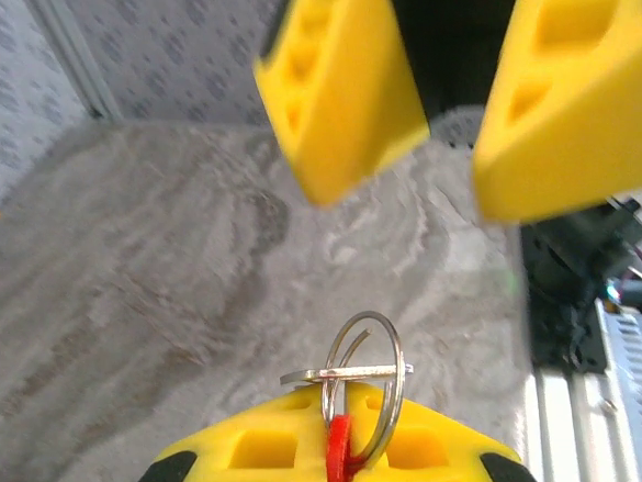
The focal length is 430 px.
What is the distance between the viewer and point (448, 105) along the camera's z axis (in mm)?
147

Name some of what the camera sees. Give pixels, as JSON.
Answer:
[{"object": "keyring", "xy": [396, 398]}, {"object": "flat silvery strip", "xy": [353, 371]}]

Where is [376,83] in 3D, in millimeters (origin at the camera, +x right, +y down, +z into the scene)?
(14, -40, 109)

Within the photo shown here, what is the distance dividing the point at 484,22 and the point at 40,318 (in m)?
0.560

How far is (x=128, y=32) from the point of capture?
0.711 meters

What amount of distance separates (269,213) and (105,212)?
0.237m

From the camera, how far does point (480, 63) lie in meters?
0.133

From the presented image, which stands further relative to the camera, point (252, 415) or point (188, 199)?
point (188, 199)

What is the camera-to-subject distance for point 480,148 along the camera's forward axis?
67 millimetres

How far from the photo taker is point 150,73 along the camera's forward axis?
2.509 feet

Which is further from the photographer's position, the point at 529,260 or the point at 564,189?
the point at 529,260

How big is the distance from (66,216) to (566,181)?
2.231 feet

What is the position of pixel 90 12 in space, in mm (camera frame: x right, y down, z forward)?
(-371, -368, 700)

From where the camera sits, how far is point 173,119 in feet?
2.732

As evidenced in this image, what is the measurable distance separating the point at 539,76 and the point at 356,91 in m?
0.046

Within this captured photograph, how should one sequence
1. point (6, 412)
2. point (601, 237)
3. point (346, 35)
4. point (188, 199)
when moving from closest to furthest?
point (346, 35) < point (601, 237) < point (6, 412) < point (188, 199)

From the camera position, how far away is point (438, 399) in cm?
41.0

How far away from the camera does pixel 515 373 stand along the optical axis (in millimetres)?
419
